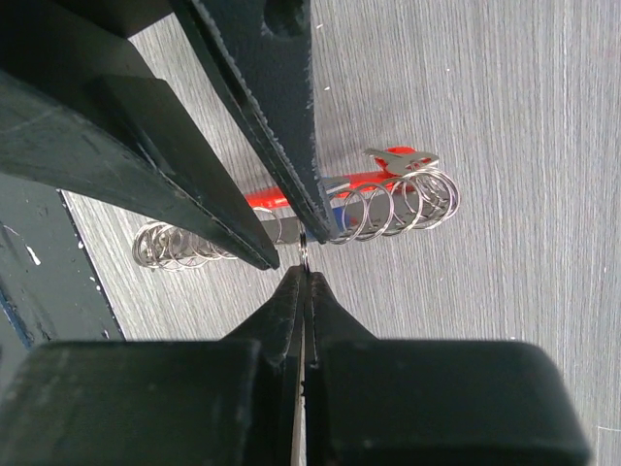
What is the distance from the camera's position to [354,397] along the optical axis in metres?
0.031

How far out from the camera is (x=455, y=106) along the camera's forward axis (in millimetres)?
245

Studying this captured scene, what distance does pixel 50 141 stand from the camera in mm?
56

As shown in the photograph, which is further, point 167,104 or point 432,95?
point 432,95

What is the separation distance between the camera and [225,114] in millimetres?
227

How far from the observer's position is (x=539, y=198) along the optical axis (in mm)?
274

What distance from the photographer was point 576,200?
0.915ft

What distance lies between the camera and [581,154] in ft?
0.878

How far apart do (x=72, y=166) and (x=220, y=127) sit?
176 millimetres

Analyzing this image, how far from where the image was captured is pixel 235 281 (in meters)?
0.262

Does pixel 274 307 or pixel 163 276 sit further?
pixel 163 276

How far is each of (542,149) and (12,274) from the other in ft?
1.190

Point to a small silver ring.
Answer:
[306,255]

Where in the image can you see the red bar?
(266,197)

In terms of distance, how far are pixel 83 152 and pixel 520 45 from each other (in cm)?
26.6

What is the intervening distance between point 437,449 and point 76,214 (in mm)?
259

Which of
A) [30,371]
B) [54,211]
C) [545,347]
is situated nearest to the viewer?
[30,371]

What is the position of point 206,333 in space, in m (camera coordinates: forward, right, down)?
(0.272, -0.076, 0.072)

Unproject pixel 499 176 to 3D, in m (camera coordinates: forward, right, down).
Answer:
(0.264, 0.131, -0.039)
